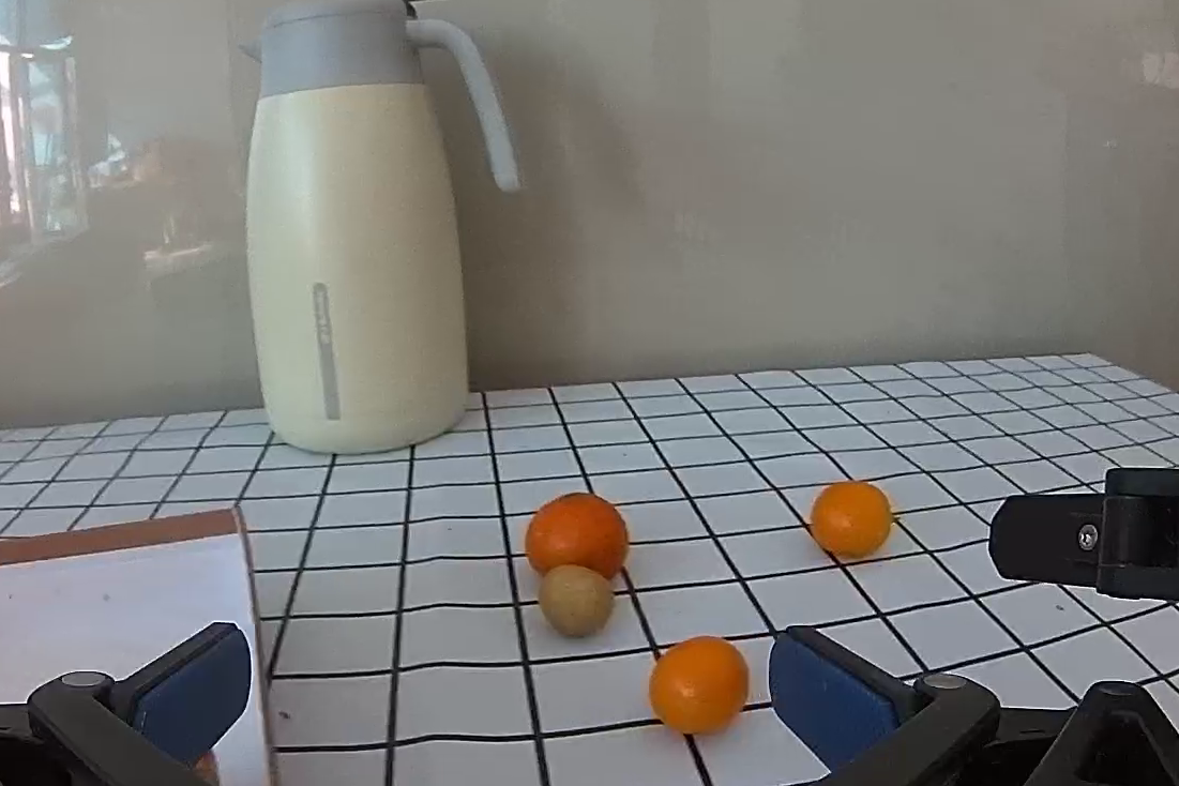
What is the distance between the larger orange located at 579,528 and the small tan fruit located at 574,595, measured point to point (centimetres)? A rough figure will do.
around 4 centimetres
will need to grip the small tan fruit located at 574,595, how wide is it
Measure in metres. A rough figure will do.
around 0.03 metres
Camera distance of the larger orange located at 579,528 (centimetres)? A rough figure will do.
around 31 centimetres
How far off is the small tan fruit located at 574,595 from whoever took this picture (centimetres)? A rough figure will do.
around 28 centimetres
